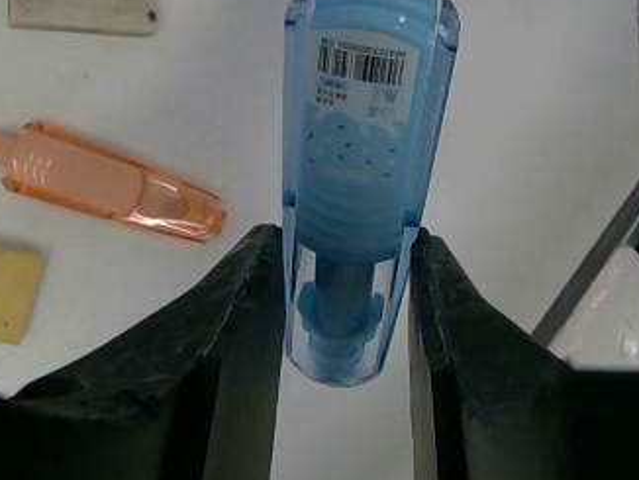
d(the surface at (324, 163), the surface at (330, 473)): 0.252 meters
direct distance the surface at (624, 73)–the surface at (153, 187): 0.284 meters
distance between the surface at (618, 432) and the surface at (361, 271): 0.106 meters
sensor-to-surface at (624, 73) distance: 0.431 meters
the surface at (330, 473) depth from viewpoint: 0.351 meters
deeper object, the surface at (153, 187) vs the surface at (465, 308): The surface at (153, 187)
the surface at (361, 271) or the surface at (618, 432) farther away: The surface at (361, 271)
